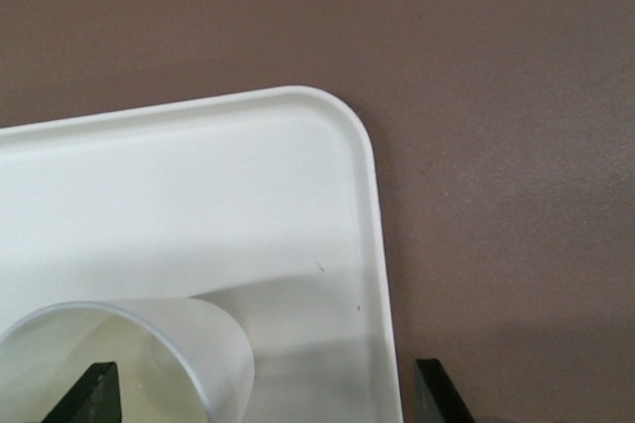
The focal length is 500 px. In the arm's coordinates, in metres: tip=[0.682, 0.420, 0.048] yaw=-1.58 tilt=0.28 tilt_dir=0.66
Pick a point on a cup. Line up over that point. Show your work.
Cup: pixel (182, 355)
Where the gripper would land: (291, 339)
Offset right in the picture ≈ -0.017 m
Offset up in the picture ≈ 0.010 m, after correcting for the viewing angle (in raw pixels, the point is below the landing spot)
Picture right, in the arm's axes = (cos(yaw), sin(yaw)) = (cos(-1.58), sin(-1.58)) = (-0.009, -1.000)
Picture up, in the arm's axes = (-sin(yaw), cos(yaw)) = (1.000, -0.009)
Move = offset right × picture right + offset up × picture up = -0.017 × (-0.009, -1.000) + 0.010 × (1.000, -0.009) = (0.010, 0.017) m
New position = tip + move = (0.682, 0.420) + (0.010, 0.017) = (0.692, 0.437) m
Length of the move = √(0.010² + 0.017²) = 0.01972 m
Already lined up (within 0.02 m)? 0.01972 < 0.02, so yes
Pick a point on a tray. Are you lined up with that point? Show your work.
Tray: pixel (236, 200)
Where the gripper would land: (291, 339)
Offset right in the picture ≈ -0.023 m
Offset up in the picture ≈ 0.059 m
Picture right, in the arm's axes = (cos(yaw), sin(yaw)) = (cos(-1.58), sin(-1.58)) = (-0.009, -1.000)
Picture up, in the arm's axes = (-sin(yaw), cos(yaw)) = (1.000, -0.009)
Move = offset right × picture right + offset up × picture up = -0.023 × (-0.009, -1.000) + 0.059 × (1.000, -0.009) = (0.059, 0.022) m
New position = tip + move = (0.682, 0.420) + (0.059, 0.022) = (0.741, 0.442) m
Length of the move = √(0.059² + 0.022²) = 0.063 m
Lined up (within 0.02 m)? 0.063 ≥ 0.02, so no
